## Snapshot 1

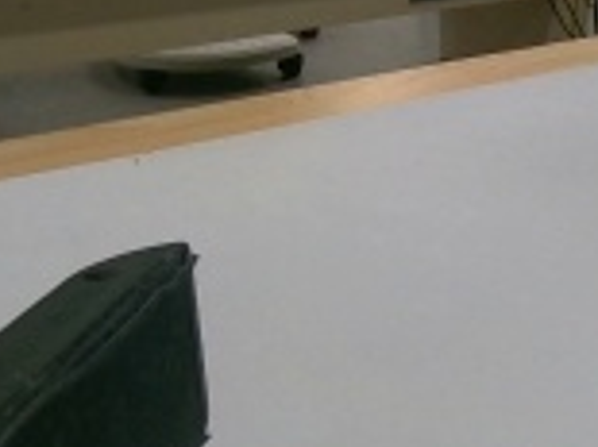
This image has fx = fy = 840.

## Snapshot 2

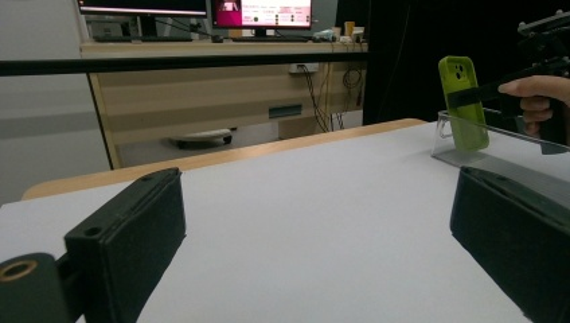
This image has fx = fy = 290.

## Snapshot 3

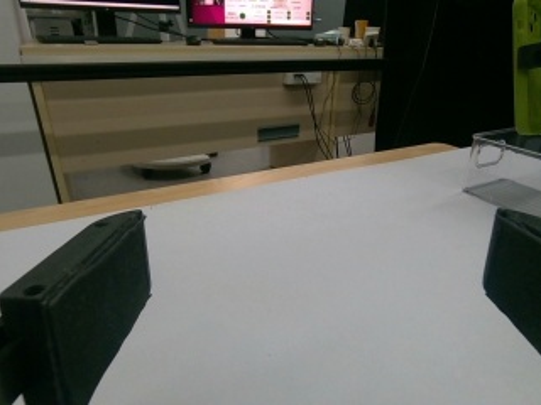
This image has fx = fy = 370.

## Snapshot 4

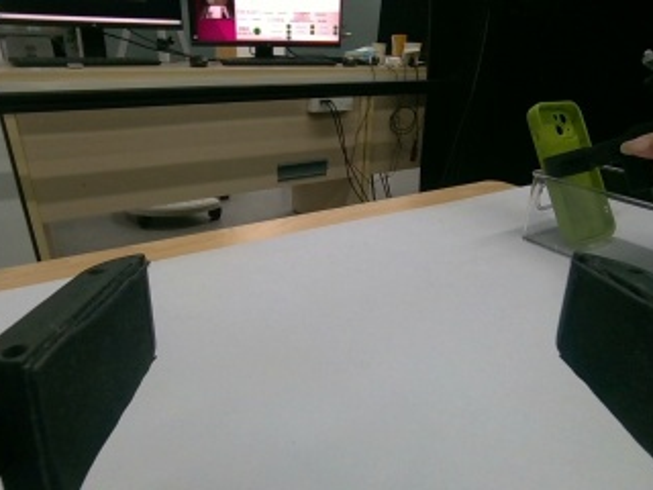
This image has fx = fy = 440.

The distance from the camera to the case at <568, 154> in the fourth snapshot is 43.1cm.
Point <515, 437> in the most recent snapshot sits 23.3cm from the camera.
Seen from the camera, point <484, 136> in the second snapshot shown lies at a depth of 39.5cm.
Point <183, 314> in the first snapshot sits 9.2cm from the camera.
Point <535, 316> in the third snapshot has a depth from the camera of 7.7cm.
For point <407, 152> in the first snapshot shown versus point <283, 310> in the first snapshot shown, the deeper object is point <407, 152> in the first snapshot shown.
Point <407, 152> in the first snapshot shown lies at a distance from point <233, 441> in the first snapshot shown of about 19.3cm.
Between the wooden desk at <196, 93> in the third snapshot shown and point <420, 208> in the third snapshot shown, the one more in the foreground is point <420, 208> in the third snapshot shown.
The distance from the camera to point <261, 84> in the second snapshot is 151.8cm.
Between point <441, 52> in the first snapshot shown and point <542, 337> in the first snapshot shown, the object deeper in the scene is point <441, 52> in the first snapshot shown.
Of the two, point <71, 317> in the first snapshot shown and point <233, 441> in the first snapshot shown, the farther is point <233, 441> in the first snapshot shown.
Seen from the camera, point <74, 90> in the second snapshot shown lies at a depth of 112.7cm.
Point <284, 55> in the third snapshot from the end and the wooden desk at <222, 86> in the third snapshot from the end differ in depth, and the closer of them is point <284, 55> in the third snapshot from the end.
